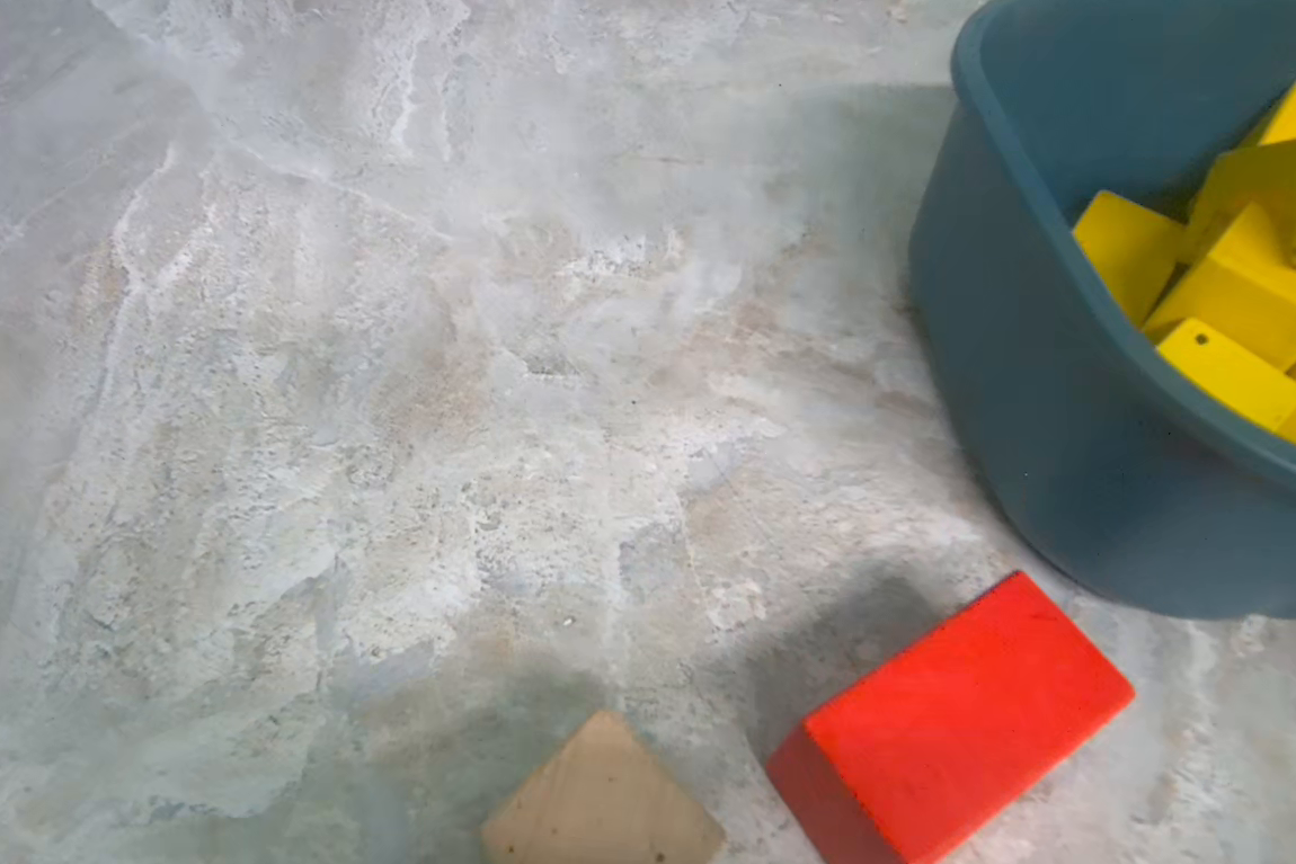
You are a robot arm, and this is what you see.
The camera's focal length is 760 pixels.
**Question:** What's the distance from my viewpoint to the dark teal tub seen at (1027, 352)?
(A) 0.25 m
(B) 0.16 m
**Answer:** B

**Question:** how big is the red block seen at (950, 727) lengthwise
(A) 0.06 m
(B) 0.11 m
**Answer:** A

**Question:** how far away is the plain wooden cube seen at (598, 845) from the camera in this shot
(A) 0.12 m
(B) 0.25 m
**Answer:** A

